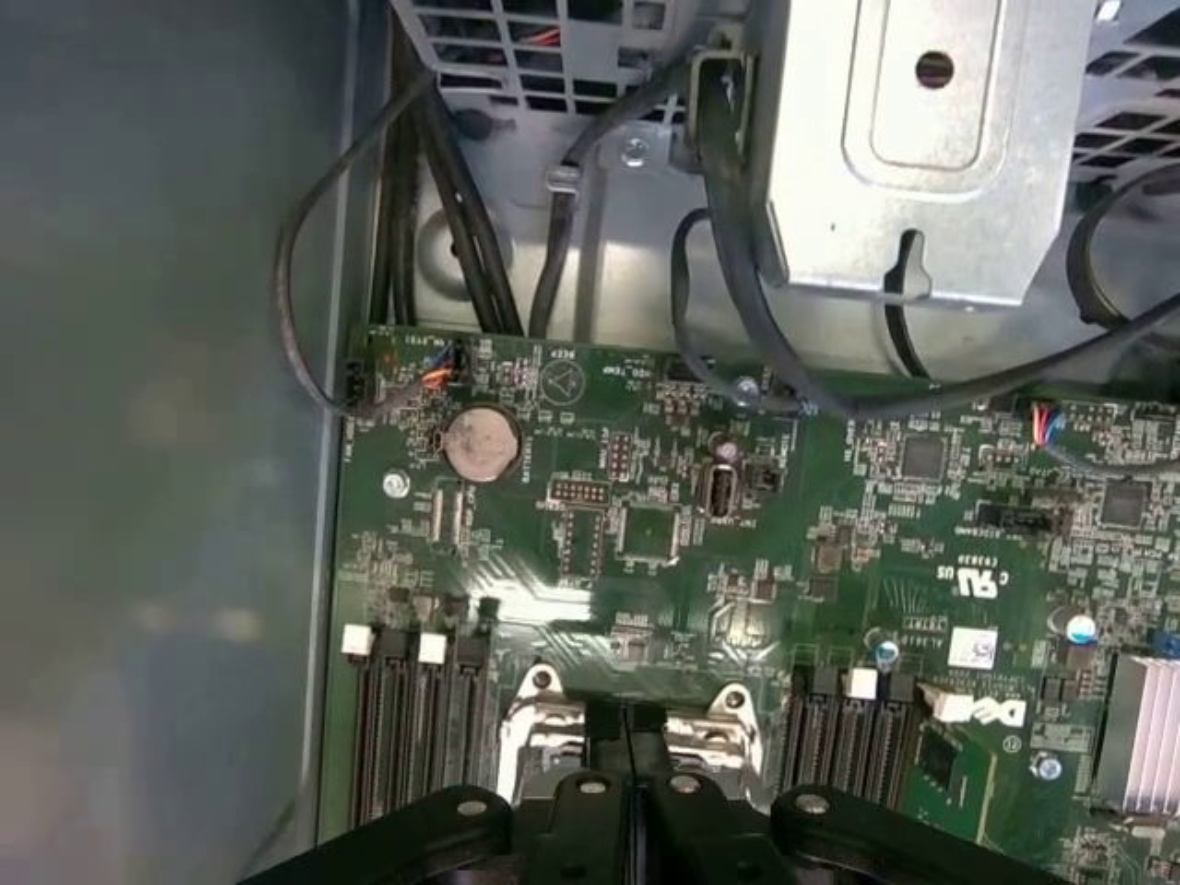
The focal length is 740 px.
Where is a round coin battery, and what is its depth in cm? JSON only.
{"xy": [483, 443], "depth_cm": 19.9}
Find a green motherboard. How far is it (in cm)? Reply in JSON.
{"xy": [646, 535], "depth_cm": 20.7}
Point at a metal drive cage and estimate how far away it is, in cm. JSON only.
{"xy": [904, 148], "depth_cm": 11.7}
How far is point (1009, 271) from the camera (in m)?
0.119
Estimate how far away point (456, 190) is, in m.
0.205
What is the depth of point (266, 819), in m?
0.185
